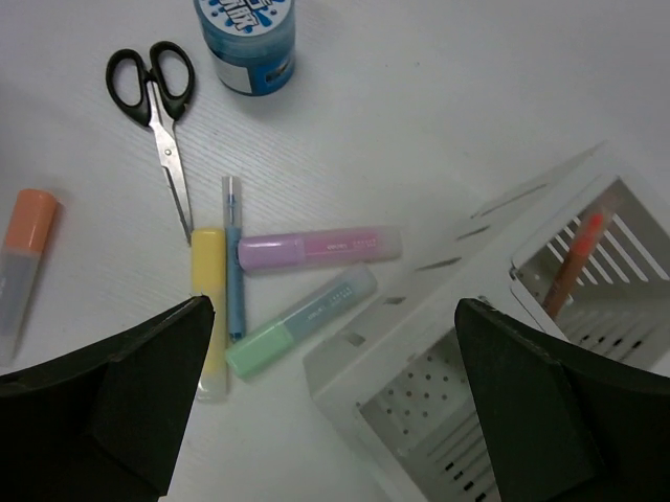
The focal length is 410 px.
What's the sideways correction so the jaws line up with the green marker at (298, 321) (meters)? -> Estimate: 0.023 meters to the left.
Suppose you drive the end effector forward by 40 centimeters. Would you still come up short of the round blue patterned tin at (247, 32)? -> No
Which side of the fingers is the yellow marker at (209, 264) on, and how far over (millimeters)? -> Something like 84 millimeters to the left.
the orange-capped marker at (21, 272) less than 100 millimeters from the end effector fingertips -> No
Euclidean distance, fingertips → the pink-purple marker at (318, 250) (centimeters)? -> Something like 14.6 centimeters.
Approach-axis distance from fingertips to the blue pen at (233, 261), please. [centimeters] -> Roughly 10.2 centimeters ahead of the tips.
